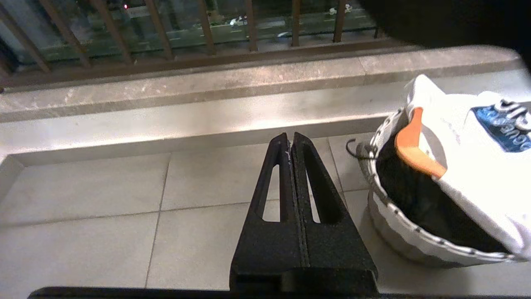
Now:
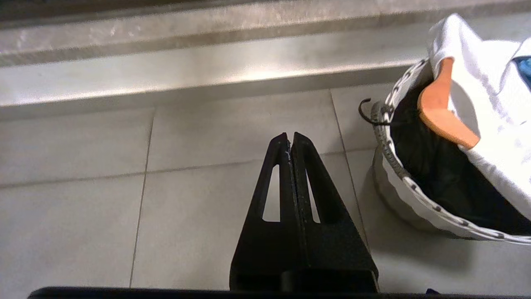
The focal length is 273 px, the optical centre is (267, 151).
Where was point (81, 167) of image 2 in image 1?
[101, 205]
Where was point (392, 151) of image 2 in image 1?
[377, 182]
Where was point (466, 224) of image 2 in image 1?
[442, 242]
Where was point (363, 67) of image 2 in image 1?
[355, 118]
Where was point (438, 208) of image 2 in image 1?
[418, 229]
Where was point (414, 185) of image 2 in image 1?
[396, 210]
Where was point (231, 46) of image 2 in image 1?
[240, 101]
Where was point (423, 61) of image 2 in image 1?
[399, 110]
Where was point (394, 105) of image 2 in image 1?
[378, 146]
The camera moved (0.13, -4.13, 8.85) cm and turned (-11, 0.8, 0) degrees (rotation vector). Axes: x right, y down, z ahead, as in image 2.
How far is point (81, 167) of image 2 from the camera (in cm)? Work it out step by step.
Same point in image 1: (101, 205)
Lens distortion: small
With the camera's turn undone = (101, 205) rotated by (11, -0.8, 0) degrees = (99, 152)
Disparity in x = 99 - 81 = 18 px
Pixels from centre = 99 - 267 = -168 px
Depth = (focal length × move right - pixels from centre × move ahead) / disparity = (273 × 0.13 - (-168) × 8.85) / 18 = (35.49 - (-1486.8)) / 18 = 1522.29 / 18 = 84.6 cm
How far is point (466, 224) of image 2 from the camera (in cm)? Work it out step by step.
Same point in image 1: (442, 242)
Lens distortion: small
With the camera's turn undone = (442, 242) rotated by (11, -0.8, 0) degrees = (429, 186)
Disparity in y = 186 - 224 = -38 px
Pixels from centre = 186 - 151 = 35 px
Depth = (focal length × move down - pixels from centre × move ahead) / disparity = (273 × (-4.13) - 35 × 8.85) / (-38) = (-1127.49 - 309.75) / (-38) = -1437.24 / (-38) = 37.8 cm
